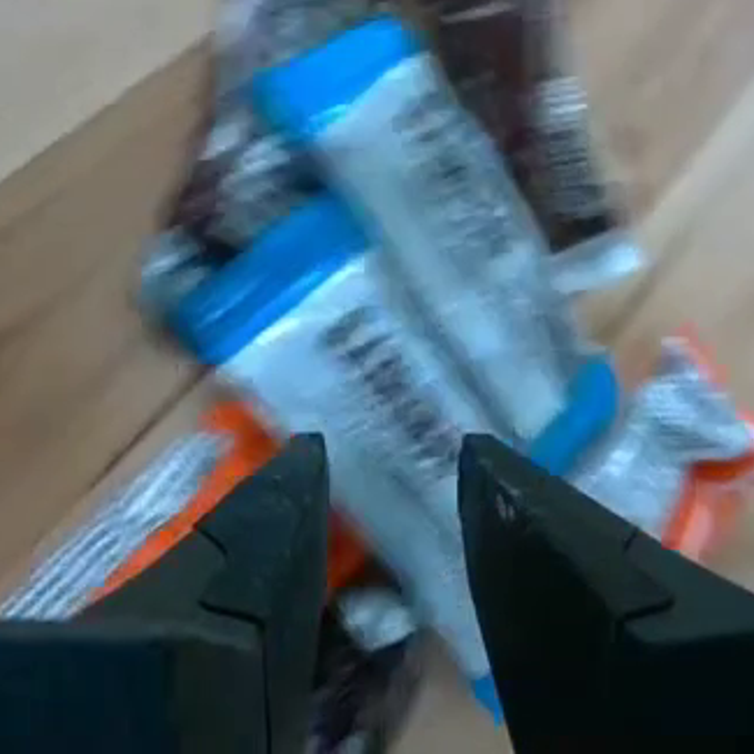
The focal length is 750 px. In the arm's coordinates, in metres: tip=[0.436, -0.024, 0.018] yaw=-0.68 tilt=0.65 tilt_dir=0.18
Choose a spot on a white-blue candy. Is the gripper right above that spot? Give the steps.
White-blue candy: at (400, 465)
Going straight down, the gripper lands at: (370, 471)
Offset right in the image ≈ 0.005 m
Offset up in the image ≈ 0.002 m
Image right, in the arm's axes = (cos(yaw), sin(yaw)) = (cos(-0.68), sin(-0.68)) = (0.778, -0.629)
Image up, in the arm's axes = (-sin(yaw), cos(yaw)) = (0.629, 0.778)
Move = offset right * image right + offset up * image up = 0.005 * (0.778, -0.629) + 0.002 * (0.629, 0.778) = (0.005, -0.002) m
New position = tip + move = (0.436, -0.024) + (0.005, -0.002) = (0.441, -0.026) m
Distance to move = sqrt(0.005^2 + (-0.002)^2) = 0.005 m
Lined up (within 0.02 m)? 0.005 < 0.02, so yes
